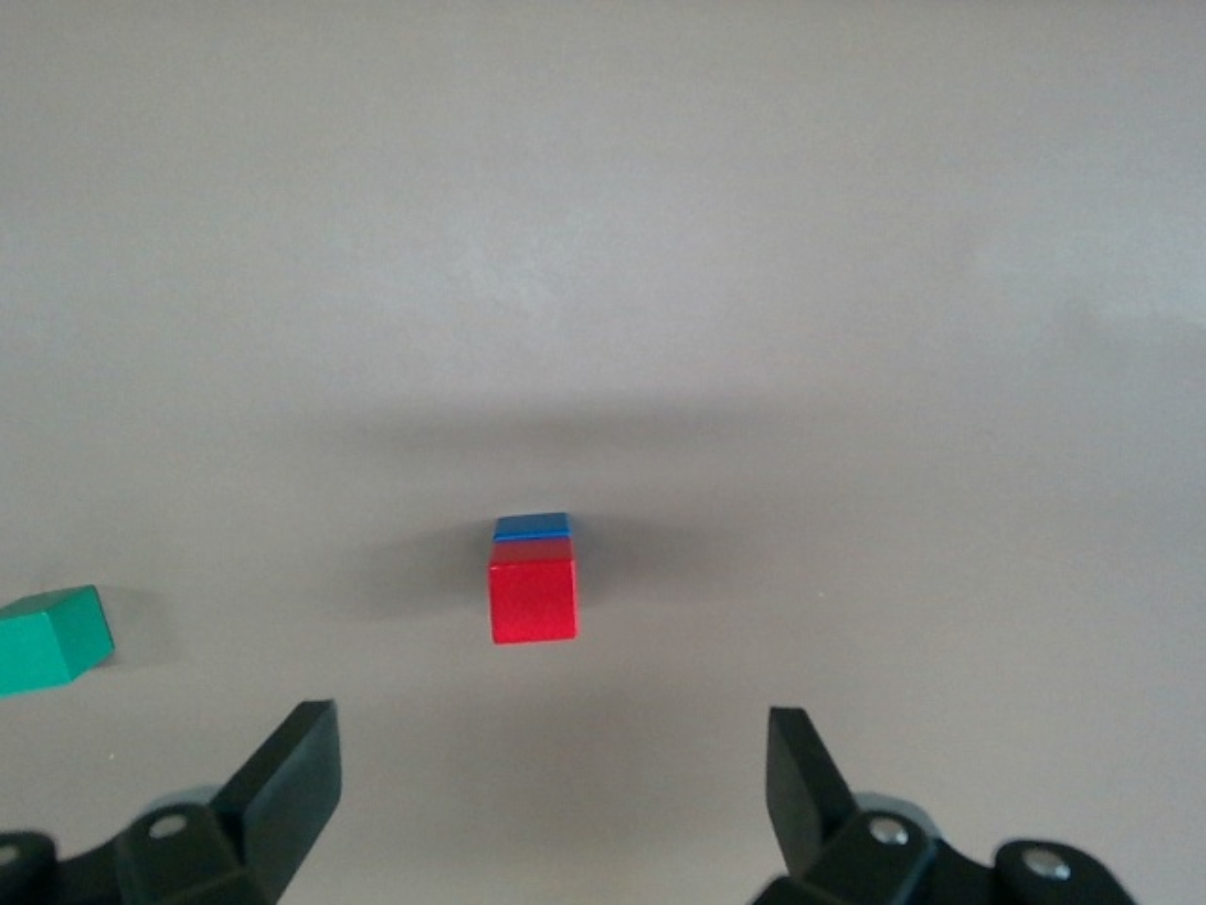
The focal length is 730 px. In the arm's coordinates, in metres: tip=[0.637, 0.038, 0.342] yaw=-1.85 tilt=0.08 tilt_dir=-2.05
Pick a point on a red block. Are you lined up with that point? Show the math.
Red block: pixel (534, 583)
Where the gripper would land: (548, 476)
Offset right in the image ≈ -0.009 m
Offset up in the image ≈ -0.045 m
Image right, in the arm's axes = (cos(yaw), sin(yaw)) = (cos(-1.85), sin(-1.85)) = (-0.276, -0.961)
Image up, in the arm's axes = (-sin(yaw), cos(yaw)) = (0.961, -0.276)
Move = offset right * image right + offset up * image up = -0.009 * (-0.276, -0.961) + (-0.045) * (0.961, -0.276) = (-0.041, 0.021) m
Target = tip + move = (0.637, 0.038) + (-0.041, 0.021) = (0.596, 0.059) m
Length of the move = sqrt((-0.041)^2 + 0.021^2) = 0.046 m
Lined up (within 0.02 m)? 0.046 >= 0.02, so no
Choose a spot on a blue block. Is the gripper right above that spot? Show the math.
Blue block: pixel (541, 526)
Where the gripper would land: (548, 476)
Offset right in the image ≈ -0.005 m
Offset up in the image ≈ -0.027 m
Image right, in the arm's axes = (cos(yaw), sin(yaw)) = (cos(-1.85), sin(-1.85)) = (-0.276, -0.961)
Image up, in the arm's axes = (-sin(yaw), cos(yaw)) = (0.961, -0.276)
Move = offset right * image right + offset up * image up = -0.005 * (-0.276, -0.961) + (-0.027) * (0.961, -0.276) = (-0.025, 0.012) m
Target = tip + move = (0.637, 0.038) + (-0.025, 0.012) = (0.612, 0.050) m
Length of the move = sqrt((-0.025)^2 + 0.012^2) = 0.028 m
Lined up (within 0.02 m)? 0.028 >= 0.02, so no
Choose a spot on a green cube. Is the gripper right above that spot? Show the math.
Green cube: pixel (57, 636)
Where the gripper would land: (548, 476)
Offset right in the image ≈ -0.306 m
Offset up in the image ≈ -0.086 m
Image right, in the arm's axes = (cos(yaw), sin(yaw)) = (cos(-1.85), sin(-1.85)) = (-0.276, -0.961)
Image up, in the arm's axes = (-sin(yaw), cos(yaw)) = (0.961, -0.276)
Move = offset right * image right + offset up * image up = -0.306 * (-0.276, -0.961) + (-0.086) * (0.961, -0.276) = (0.002, 0.318) m
Target = tip + move = (0.637, 0.038) + (0.002, 0.318) = (0.639, 0.356) m
Length of the move = sqrt(0.002^2 + 0.318^2) = 0.318 m
Lined up (within 0.02 m)? 0.318 >= 0.02, so no
